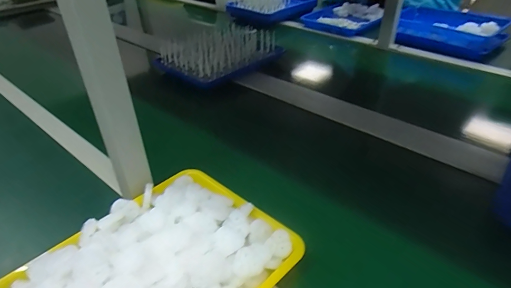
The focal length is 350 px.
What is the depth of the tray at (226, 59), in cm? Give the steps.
Edge pixels: (157, 68), (275, 32)
Real size ≈ 36.7 cm
Apparent size = √((275 - 157)² + (68 - 32)²) = 123 px
Distance = focal length × real size / apparent size = 350 × 36.7 / 123 = 104.4 cm
